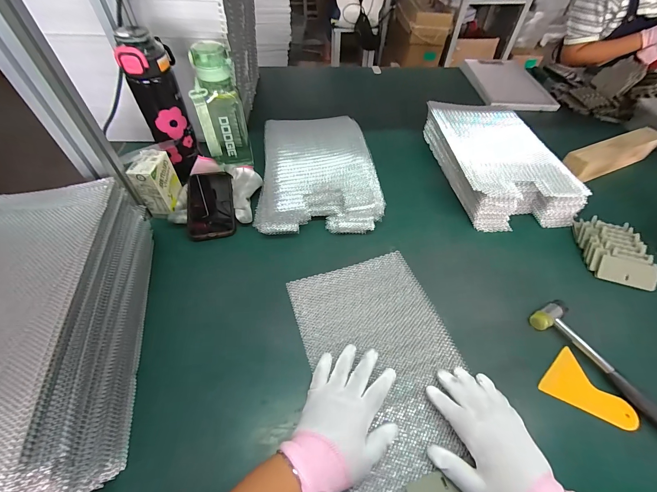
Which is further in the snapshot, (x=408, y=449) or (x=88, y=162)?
(x=88, y=162)

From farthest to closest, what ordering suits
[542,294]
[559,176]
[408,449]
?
[559,176] → [542,294] → [408,449]

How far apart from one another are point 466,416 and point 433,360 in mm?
81

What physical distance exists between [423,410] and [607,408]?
235 mm

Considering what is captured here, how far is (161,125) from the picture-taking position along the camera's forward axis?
0.51 meters

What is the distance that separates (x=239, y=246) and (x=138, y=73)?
30.3cm

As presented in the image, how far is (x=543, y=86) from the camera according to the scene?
929mm

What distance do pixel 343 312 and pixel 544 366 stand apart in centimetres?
28.4

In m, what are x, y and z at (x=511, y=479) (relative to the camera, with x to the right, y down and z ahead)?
(0.181, 0.231, 0.286)

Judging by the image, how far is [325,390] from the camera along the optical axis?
1.154 feet

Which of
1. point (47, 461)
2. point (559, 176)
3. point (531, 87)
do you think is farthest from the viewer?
point (531, 87)

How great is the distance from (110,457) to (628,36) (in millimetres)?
1836

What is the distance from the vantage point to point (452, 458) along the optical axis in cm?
31.0

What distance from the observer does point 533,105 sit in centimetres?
85.3

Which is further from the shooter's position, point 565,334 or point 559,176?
point 559,176

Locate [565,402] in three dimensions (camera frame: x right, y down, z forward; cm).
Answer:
(30.3, 20.1, 37.0)

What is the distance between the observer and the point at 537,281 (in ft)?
1.58

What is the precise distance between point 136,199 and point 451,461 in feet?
1.95

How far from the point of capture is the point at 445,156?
64.0cm

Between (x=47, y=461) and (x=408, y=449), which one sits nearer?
(x=47, y=461)

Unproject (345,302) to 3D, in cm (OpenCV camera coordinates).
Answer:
(2.7, 8.9, 44.9)

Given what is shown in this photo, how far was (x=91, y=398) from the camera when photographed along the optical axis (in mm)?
294

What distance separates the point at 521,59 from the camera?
2181 mm
